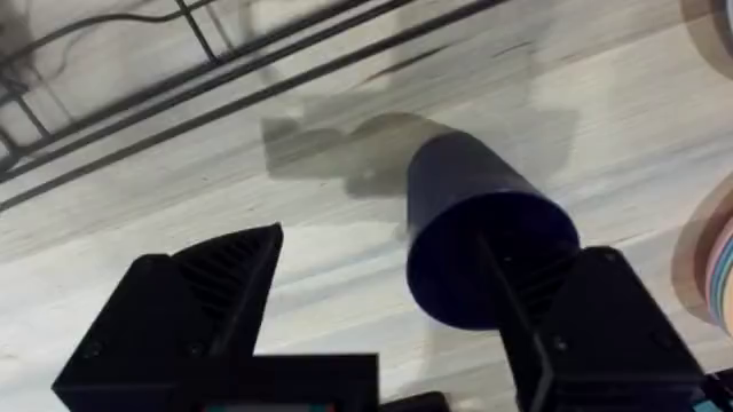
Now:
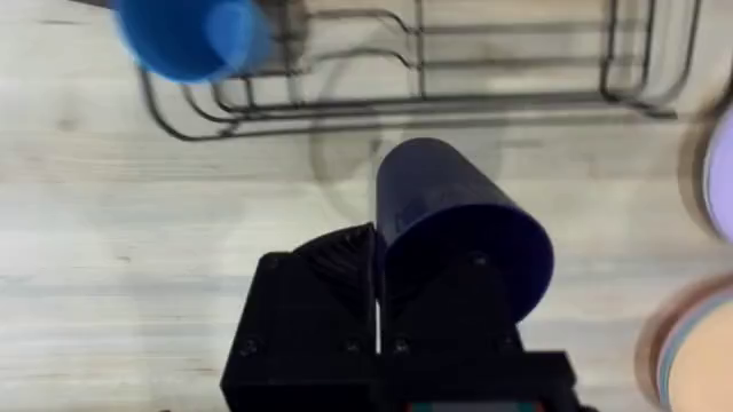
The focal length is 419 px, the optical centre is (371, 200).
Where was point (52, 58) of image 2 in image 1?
out of view
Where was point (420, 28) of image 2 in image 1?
out of view
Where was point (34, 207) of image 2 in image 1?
out of view
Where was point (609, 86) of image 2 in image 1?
out of view
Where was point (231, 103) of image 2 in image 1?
out of view
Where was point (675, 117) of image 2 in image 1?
out of view
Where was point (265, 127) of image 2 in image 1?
[49, 172]
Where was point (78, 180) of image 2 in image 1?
out of view
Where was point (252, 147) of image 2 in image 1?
[51, 201]
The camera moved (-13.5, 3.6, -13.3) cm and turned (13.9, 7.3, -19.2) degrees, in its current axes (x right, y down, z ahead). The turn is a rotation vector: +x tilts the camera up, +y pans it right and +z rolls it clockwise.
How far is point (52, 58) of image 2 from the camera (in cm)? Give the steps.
Match in image 1: out of view, so can't triangulate
Estimated depth ≈ 35.8 cm
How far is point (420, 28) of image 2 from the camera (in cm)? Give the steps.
Match in image 1: out of view, so can't triangulate
Estimated depth ≈ 35.7 cm
